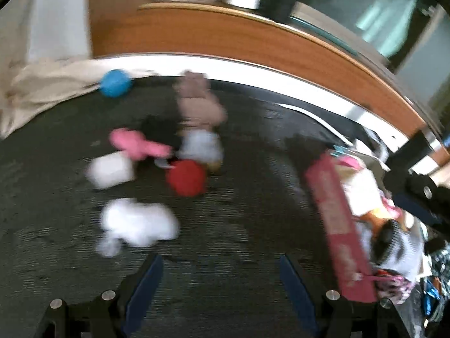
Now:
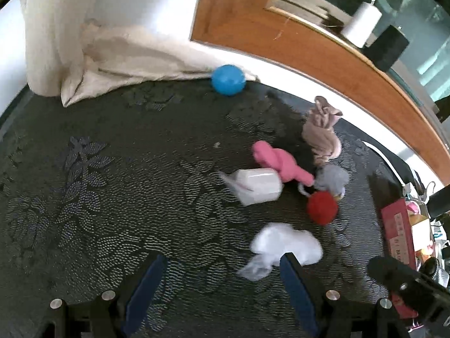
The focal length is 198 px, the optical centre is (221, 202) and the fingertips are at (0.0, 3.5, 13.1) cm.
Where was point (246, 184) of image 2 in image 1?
[96, 170]
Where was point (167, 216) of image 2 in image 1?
[51, 208]
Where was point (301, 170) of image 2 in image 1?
[153, 144]
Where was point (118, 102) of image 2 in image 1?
[36, 126]
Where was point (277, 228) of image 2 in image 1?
[117, 205]
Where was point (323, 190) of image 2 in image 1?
[187, 159]
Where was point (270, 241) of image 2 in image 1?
[111, 217]
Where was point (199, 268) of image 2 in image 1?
[69, 247]
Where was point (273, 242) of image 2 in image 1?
[113, 218]
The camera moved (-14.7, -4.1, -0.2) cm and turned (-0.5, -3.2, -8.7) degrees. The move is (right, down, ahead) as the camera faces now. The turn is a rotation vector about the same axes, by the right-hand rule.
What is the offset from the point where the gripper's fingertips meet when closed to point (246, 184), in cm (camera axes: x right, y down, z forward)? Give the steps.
Same point in image 1: (96, 170)
Lens distortion: too large to triangulate
Estimated depth ≈ 19.4 cm
Right of the camera = (x − centre x) × depth ÷ focal length = (246 − 221) × 19.4 ÷ 198 = 2.4 cm
Down from the camera = (y − centre y) × depth ÷ focal length = (184 − 202) × 19.4 ÷ 198 = -1.8 cm
From the fingertips = (right, down, depth) − fingertips = (2.4, -1.8, 19.4) − (0.0, 3.5, 13.1) = (2.4, -5.3, 6.3) cm
Between the fingers? no
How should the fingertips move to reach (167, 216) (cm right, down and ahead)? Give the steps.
Same point in image 1: (51, 208)
Lens distortion: too large to triangulate
Estimated depth ≈ 19.7 cm
Right of the camera ≈ -5.5 cm
Down from the camera ≈ 1.5 cm
From the fingertips = (right, down, depth) − fingertips = (-5.5, 1.5, 19.7) − (0.0, 3.5, 13.1) = (-5.5, -2.0, 6.6) cm
Between the fingers? no
